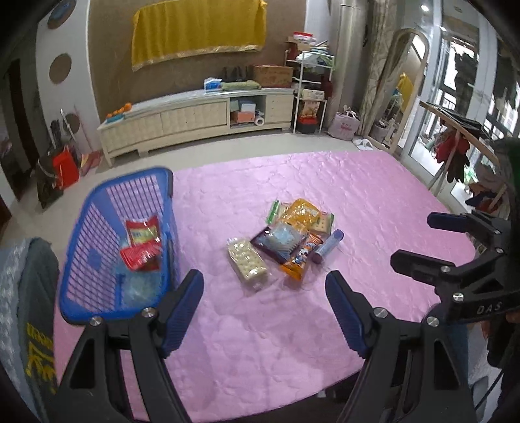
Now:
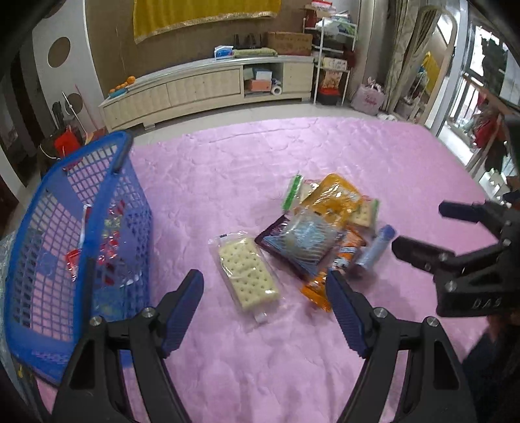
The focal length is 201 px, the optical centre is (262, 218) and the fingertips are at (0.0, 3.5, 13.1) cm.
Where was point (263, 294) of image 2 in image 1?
[258, 271]
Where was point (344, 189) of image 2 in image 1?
[307, 208]
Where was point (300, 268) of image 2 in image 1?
[279, 256]
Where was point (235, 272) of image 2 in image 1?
[239, 259]
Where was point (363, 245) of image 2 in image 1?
[320, 243]
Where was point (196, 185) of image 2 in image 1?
[207, 208]
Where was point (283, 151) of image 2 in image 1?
[266, 183]
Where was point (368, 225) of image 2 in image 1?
[325, 230]
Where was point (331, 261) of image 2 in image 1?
[298, 251]
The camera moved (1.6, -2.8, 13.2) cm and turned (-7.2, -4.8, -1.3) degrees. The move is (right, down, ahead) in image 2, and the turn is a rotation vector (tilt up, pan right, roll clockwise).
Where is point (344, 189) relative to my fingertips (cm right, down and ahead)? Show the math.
Same point in image 1: (307, 208)
Lens distortion: too large to triangulate
Depth by eye ≈ 24.1 cm
Right of the camera ≈ 10.6 cm
Down from the camera ≈ -3.8 cm
Offset = (right, down, depth) - fingertips = (10.6, -3.8, 24.1) - (0.0, 3.5, 13.1) = (10.6, -7.3, 11.0) cm
Between the fingers? no
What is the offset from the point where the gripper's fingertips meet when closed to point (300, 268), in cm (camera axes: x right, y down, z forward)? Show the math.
Same point in image 1: (279, 256)
Lens distortion: small
Corrected for the turn = (279, 256) rotated by (7.2, 4.8, 1.3) degrees = (295, 231)
Disparity in y = 231 - 268 = -37 px
Pixels from centre = 231 - 218 = 13 px
Depth = (focal length · move down - pixels from centre · move ahead) / disparity = (201 · (-2.8) - 13 · 13.2) / (-37) = (-562.8 - 171.6) / (-37) = -734.4 / (-37) = 19.8 cm
Right of the camera ≈ 3.8 cm
Down from the camera ≈ 5.1 cm
Offset = (right, down, depth) - fingertips = (3.8, 5.1, 19.8) - (0.0, 3.5, 13.1) = (3.8, 1.6, 6.7) cm
Between the fingers? no
